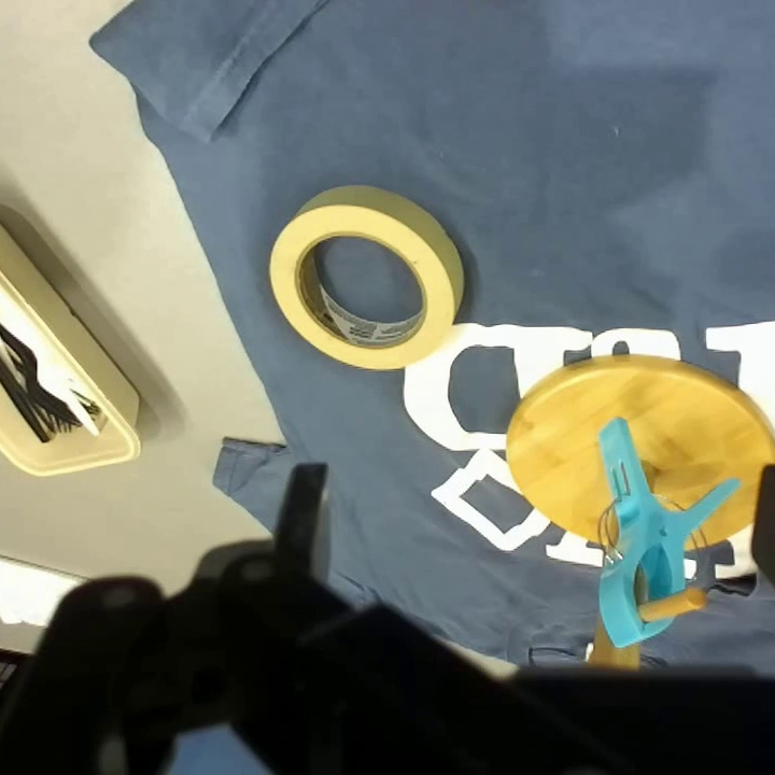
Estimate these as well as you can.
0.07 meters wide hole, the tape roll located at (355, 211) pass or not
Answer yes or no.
No
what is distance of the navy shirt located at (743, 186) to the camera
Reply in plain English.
That's 0.378 meters.
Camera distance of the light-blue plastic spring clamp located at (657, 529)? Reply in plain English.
Around 0.431 meters.
